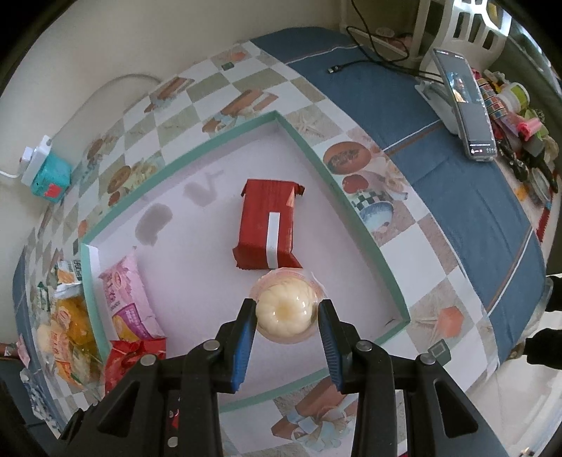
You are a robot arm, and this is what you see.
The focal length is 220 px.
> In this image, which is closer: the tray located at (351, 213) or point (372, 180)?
tray located at (351, 213)
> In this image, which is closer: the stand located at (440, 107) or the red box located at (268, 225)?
red box
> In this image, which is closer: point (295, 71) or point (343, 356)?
point (343, 356)
